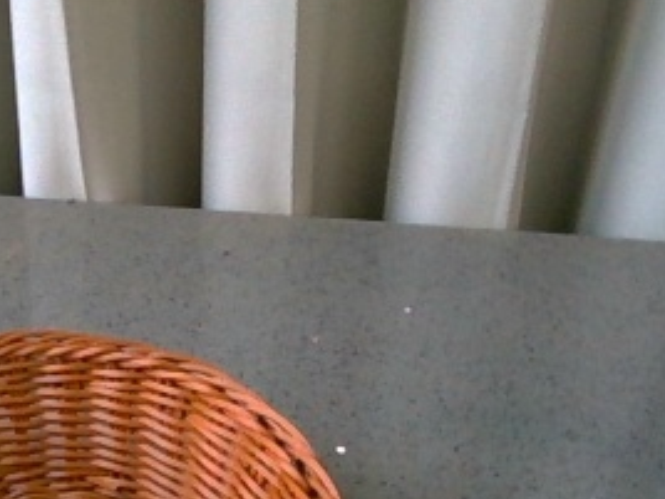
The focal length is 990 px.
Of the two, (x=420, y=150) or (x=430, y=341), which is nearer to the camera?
(x=430, y=341)

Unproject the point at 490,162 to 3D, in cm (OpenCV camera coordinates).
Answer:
(10.0, -5.6, 67.5)

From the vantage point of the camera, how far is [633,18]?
2.155ft

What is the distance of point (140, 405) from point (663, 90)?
409mm

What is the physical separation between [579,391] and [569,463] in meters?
0.061

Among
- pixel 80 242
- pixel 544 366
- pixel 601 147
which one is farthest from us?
pixel 601 147

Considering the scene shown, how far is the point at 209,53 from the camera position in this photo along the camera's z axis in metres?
0.643

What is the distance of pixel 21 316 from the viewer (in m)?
0.560

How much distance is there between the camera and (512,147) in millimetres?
670

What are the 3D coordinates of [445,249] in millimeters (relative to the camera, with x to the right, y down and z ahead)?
(72, 0, 678)

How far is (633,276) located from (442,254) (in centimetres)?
11.8

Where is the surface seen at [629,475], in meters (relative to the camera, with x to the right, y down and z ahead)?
(0.137, 0.106, 0.487)

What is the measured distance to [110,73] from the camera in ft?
2.109

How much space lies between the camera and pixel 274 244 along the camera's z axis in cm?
66.2

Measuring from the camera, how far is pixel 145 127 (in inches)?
26.83

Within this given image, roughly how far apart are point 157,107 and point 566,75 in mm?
269

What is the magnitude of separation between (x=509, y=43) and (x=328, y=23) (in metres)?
0.111

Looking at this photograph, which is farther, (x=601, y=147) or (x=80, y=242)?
(x=601, y=147)

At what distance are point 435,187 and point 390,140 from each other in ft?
0.159

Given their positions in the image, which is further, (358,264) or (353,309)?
(358,264)

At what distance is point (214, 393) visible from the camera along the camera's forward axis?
39.2 cm

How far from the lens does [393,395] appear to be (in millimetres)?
527

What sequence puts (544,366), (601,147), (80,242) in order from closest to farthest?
(544,366)
(80,242)
(601,147)
